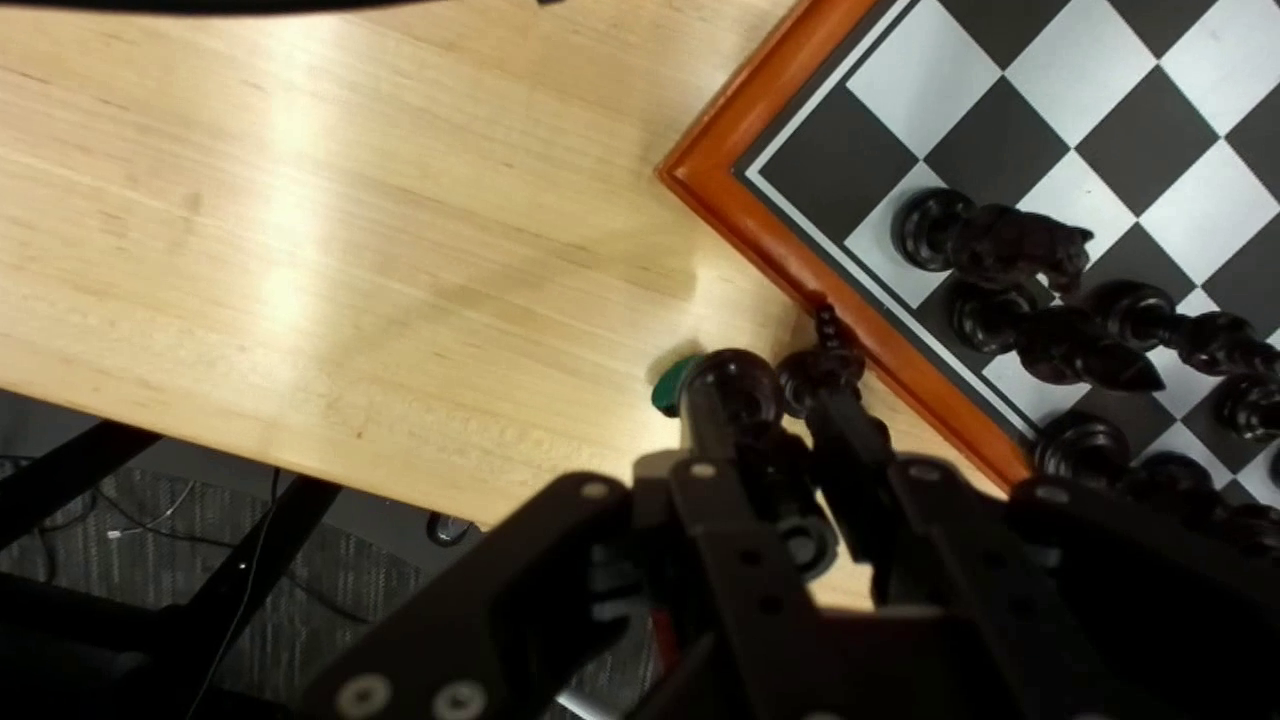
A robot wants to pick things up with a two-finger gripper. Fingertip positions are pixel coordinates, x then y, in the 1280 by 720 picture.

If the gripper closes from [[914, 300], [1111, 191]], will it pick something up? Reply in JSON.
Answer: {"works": true}

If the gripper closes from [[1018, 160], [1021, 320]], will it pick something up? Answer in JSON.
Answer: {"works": true}

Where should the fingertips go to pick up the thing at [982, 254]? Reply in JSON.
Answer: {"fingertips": [[919, 250], [1096, 249]]}

